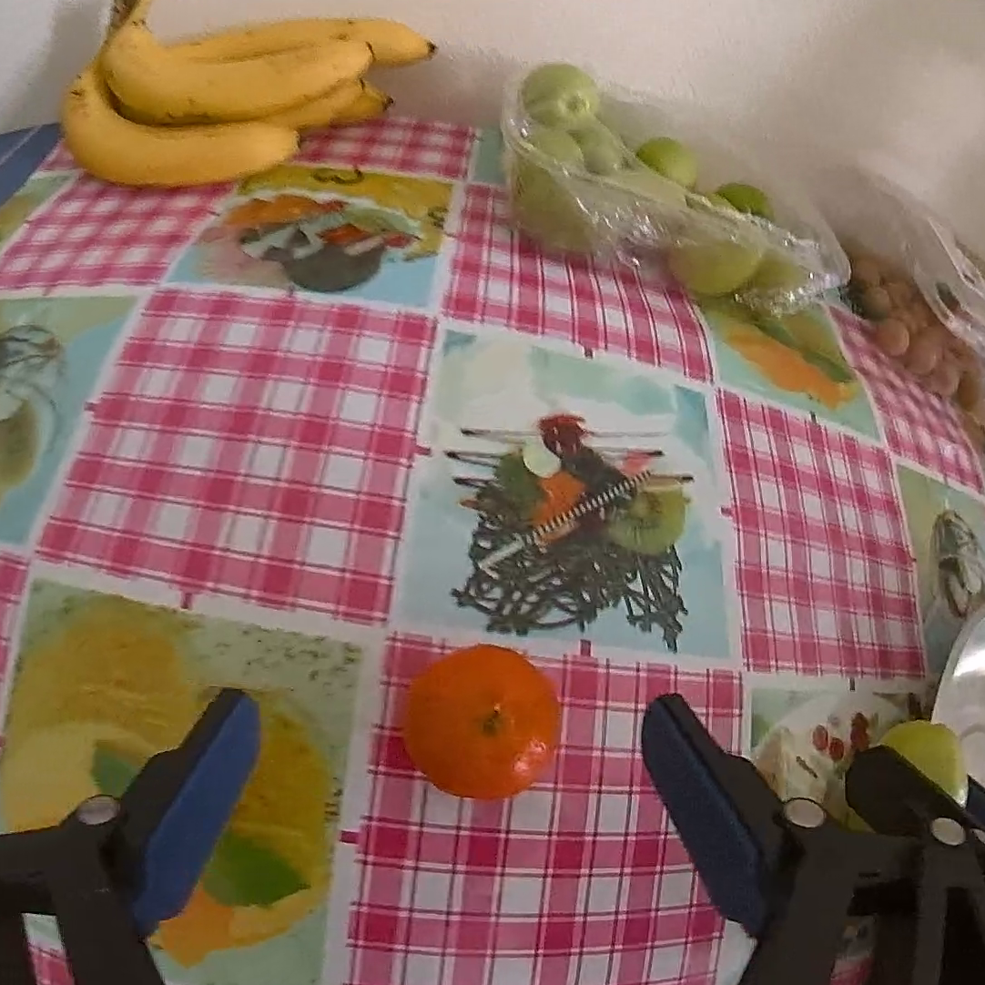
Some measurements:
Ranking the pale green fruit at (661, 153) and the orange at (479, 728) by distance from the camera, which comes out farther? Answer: pale green fruit
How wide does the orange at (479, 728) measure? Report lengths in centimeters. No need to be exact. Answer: 4
